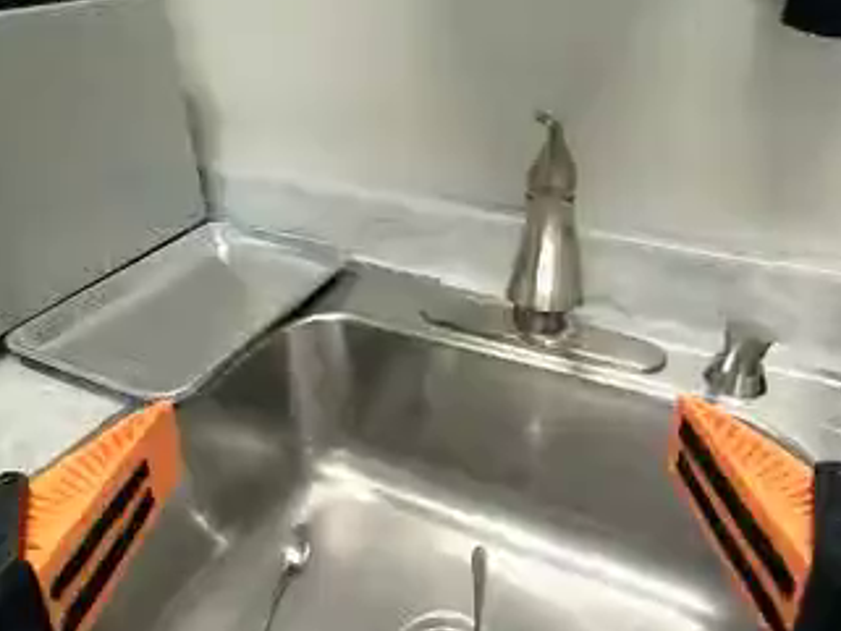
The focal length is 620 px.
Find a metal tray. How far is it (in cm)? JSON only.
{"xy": [148, 336], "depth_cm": 65.4}
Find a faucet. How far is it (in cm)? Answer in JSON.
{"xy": [543, 291], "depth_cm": 38.9}
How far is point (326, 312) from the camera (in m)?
0.697
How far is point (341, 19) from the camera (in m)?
0.698
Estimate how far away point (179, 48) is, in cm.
80.7
